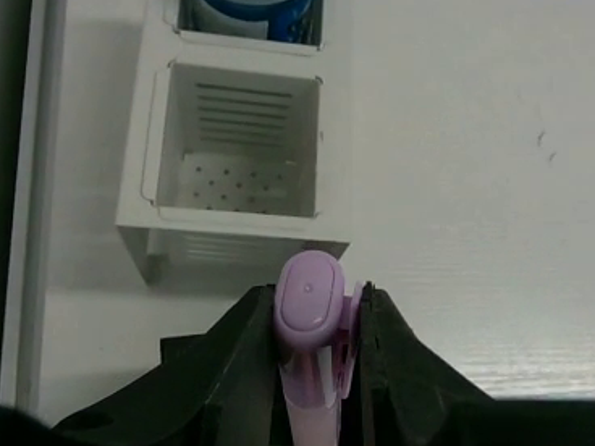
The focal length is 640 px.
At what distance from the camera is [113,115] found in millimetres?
444

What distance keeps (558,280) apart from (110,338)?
0.996ft

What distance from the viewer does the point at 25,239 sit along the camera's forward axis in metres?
0.435

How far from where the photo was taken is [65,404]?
0.383 meters

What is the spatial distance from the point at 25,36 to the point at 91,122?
26.4 centimetres

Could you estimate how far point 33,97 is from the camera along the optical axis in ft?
1.567

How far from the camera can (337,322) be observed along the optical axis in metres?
0.133

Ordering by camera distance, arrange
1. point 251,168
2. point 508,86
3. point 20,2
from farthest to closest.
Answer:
1. point 20,2
2. point 508,86
3. point 251,168

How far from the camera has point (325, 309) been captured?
133mm

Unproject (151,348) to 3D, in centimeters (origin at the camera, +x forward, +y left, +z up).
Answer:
(39.8, 9.0, -7.7)

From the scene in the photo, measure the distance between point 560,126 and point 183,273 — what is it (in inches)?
11.90

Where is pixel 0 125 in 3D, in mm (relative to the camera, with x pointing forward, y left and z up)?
(575, 261, 86)

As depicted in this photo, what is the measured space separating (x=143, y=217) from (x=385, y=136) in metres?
0.224

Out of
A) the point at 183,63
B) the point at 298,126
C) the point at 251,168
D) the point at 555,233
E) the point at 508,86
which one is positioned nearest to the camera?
the point at 183,63

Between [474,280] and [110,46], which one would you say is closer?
[474,280]

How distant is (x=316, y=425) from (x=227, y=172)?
255mm

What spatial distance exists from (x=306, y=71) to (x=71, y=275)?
0.663 feet

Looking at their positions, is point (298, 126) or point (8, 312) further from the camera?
point (8, 312)

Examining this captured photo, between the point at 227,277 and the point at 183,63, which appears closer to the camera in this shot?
the point at 183,63

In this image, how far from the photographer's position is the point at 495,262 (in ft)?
1.433

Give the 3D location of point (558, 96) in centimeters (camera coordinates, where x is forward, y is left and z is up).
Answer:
(48.4, -20.5, 10.0)

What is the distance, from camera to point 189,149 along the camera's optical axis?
40.8cm

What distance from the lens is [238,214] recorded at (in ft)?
0.963
